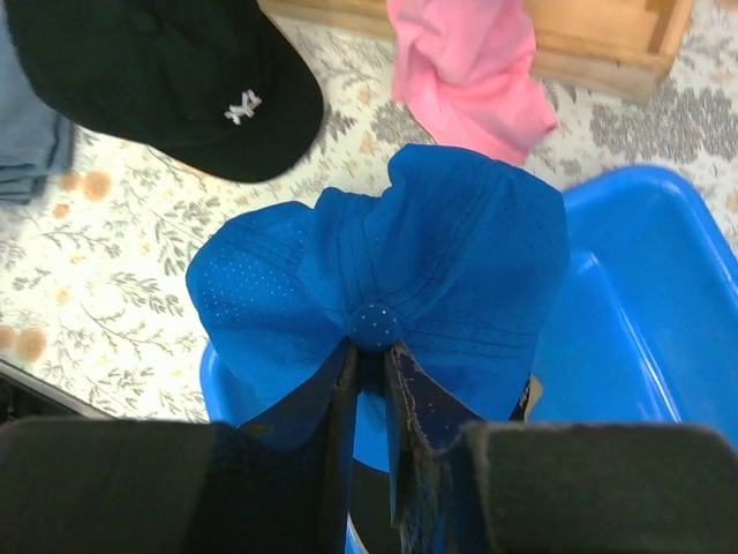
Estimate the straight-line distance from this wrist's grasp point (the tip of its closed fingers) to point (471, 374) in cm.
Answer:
4.0

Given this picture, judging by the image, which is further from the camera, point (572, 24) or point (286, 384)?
point (572, 24)

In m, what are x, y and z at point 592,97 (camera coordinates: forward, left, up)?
(0.461, -0.226, 0.190)

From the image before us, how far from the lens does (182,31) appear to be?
0.314 meters

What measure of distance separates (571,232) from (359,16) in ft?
1.056

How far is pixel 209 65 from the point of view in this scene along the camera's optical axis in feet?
1.096

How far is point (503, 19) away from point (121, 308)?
0.489 m

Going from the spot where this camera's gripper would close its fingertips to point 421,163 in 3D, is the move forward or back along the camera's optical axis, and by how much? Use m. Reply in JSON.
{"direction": "forward", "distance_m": 0.028}

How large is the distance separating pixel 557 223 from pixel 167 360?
0.450 metres

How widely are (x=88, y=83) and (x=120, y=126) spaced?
38mm

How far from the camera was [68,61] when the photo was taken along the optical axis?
309mm

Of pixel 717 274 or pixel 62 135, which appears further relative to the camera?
pixel 62 135

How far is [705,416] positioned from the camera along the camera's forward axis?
37.4 centimetres

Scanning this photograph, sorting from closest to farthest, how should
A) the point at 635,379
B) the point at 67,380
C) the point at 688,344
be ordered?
1. the point at 688,344
2. the point at 635,379
3. the point at 67,380

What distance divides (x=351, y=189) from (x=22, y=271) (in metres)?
0.417

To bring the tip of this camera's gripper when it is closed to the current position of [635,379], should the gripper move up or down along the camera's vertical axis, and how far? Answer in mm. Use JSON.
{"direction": "down", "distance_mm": 71}

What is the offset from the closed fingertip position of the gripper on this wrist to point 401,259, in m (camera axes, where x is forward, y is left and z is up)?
(0.009, -0.011, 0.027)

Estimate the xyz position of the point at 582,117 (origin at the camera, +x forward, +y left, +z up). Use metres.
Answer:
(0.460, -0.215, 0.169)

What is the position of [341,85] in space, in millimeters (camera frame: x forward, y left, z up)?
(509, 35, 222)

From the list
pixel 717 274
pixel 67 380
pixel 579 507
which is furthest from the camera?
pixel 67 380

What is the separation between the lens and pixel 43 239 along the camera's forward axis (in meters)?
0.546

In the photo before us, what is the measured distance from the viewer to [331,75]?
51.3 centimetres

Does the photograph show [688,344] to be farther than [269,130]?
No

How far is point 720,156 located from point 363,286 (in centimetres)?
45.9

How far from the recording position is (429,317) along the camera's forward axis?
15.9 centimetres

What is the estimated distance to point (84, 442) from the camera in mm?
33

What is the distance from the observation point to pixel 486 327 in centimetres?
16.5
